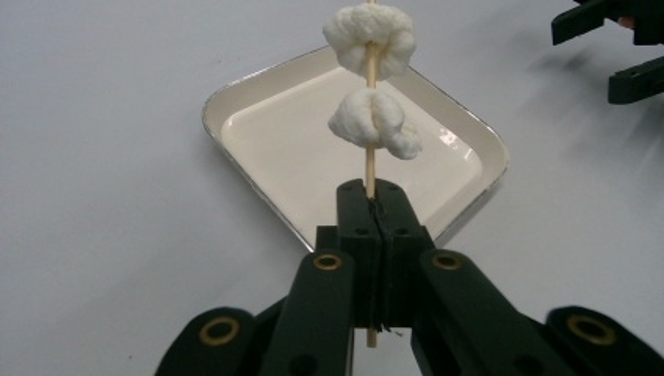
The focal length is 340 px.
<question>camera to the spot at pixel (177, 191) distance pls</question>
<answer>approx. 184 mm</answer>
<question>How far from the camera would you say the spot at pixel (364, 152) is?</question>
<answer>approx. 218 mm</answer>
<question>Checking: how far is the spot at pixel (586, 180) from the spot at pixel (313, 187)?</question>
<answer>approx. 195 mm</answer>
